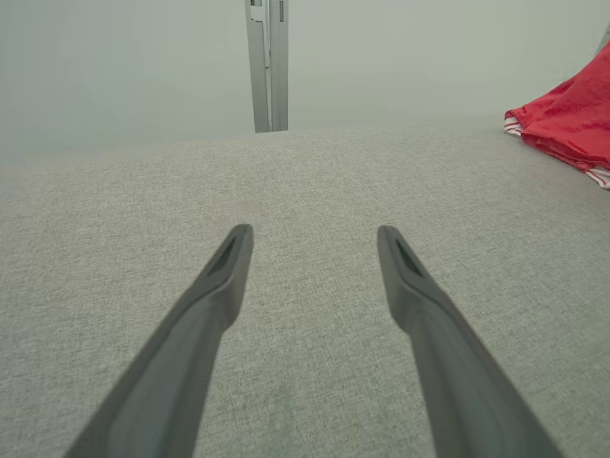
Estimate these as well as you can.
Which one is deeper in the image, pixel (x=443, y=409) or pixel (x=264, y=356)?
pixel (x=264, y=356)
How far is pixel (x=267, y=398) from where the picture was taken? Measure in millimeters. Number only.
154
Judging from the image, how far is pixel (x=341, y=254) from pixel (x=264, y=356)? Measure in millimeters. Number only.
89
Between pixel (x=607, y=366) and pixel (x=420, y=290), what's closest to the camera?
pixel (x=420, y=290)
Not the pixel distance, the real one: how far is pixel (x=591, y=309) from pixel (x=443, y=409)? Measure in millimeters. Number only.
211
i need the depth for pixel (x=591, y=309)
Measure in millimeters. Number only.
200
i need the depth for pixel (x=341, y=254)
Measure in millimeters. Number only.
224
